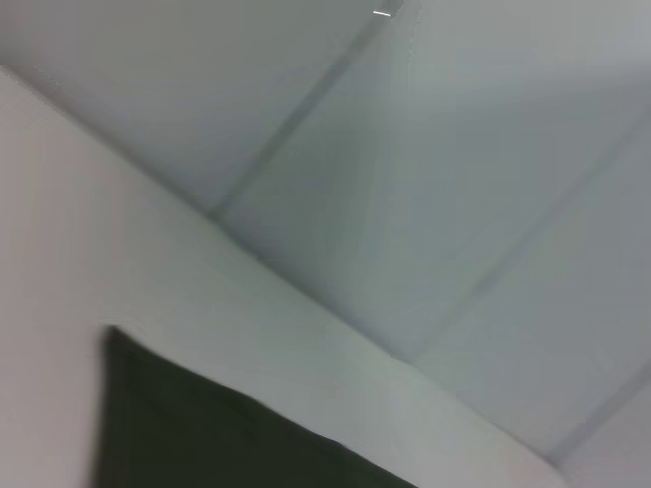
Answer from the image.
### How far away from the viewer does pixel [377, 418] sit? Tell me briefly.
Seen from the camera, pixel [377, 418] lies at a depth of 26.1 inches.

### Under 40 inches from the camera, pixel [127, 331]? (Y/N)
Y

### does the camera sit more than 76 inches from pixel [582, 130]
(Y/N)
N

### pixel [154, 353] vs pixel [394, 326], which is further away
Tell me briefly.
Of pixel [154, 353] and pixel [394, 326], the one sitting further away is pixel [394, 326].

